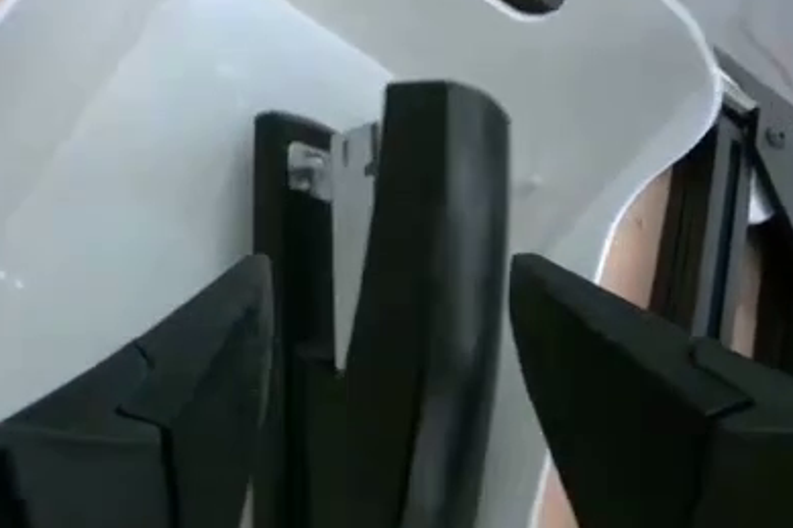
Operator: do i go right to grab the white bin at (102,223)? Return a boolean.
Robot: False
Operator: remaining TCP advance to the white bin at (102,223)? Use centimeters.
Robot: 5.6
